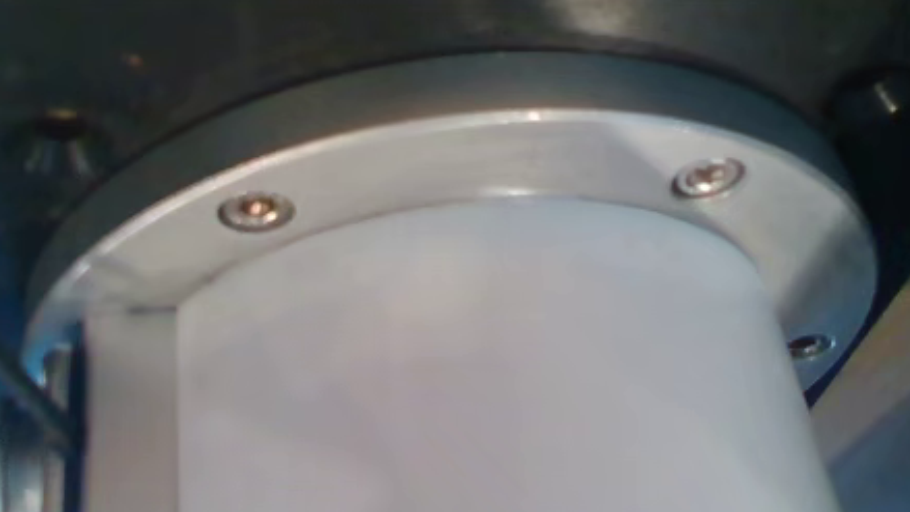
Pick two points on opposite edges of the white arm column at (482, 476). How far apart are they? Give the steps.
True span: about 8.1 cm
Edge pixels: (179, 476), (826, 476)
Span in pixels = 826 - 179 = 647 px
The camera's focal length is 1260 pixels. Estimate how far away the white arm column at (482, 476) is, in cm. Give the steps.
Distance = focal length * true span / span in pixels = 1260 * 8.1 / 647 = 15.8 cm
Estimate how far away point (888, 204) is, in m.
0.184
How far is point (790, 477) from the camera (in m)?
0.152
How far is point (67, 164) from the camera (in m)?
0.149
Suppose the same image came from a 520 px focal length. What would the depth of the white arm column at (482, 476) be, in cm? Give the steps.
Distance = focal length * true span / span in pixels = 520 * 8.1 / 647 = 6.5 cm
